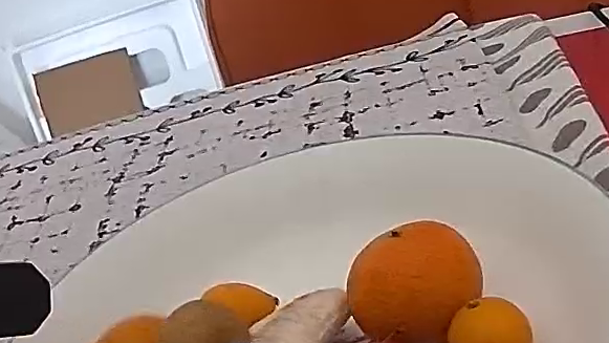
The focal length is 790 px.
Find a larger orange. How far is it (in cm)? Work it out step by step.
Position in the image: (413, 277)
Edge pixels: (369, 336), (455, 229)
Span in pixels = sqrt((455 - 369)**2 + (336 - 229)**2) = 137 px
Real span ~ 4.3 cm
Distance = focal length * real span / span in pixels = 790 * 4.3 / 137 = 24.8 cm
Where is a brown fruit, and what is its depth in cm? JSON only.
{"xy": [198, 334], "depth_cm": 23.5}
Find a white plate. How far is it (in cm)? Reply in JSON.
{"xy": [285, 224], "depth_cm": 30.2}
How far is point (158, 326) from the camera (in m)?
0.247
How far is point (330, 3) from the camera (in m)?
0.701
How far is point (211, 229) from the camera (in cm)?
30.3
